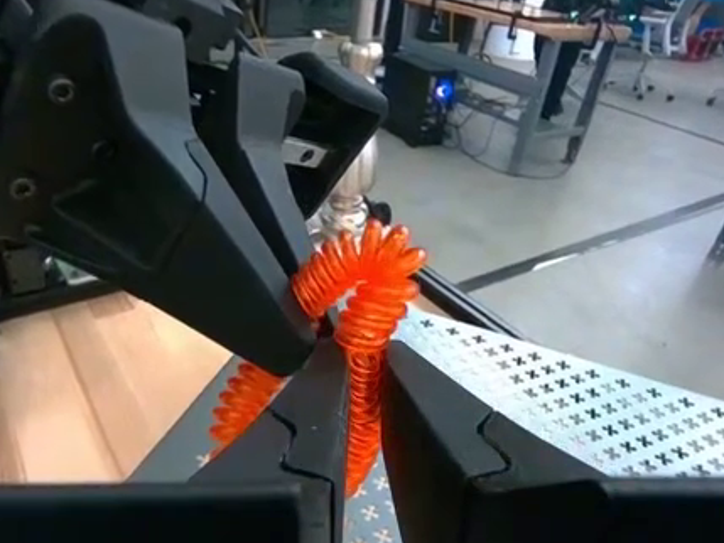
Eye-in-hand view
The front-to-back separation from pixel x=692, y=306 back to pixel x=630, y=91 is 2.93 m.
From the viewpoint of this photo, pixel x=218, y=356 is 0.49 m away.
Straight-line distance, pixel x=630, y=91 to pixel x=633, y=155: 1.63 m.
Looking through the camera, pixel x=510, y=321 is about 2.24 m away.
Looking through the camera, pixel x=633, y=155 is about 4.17 m away.
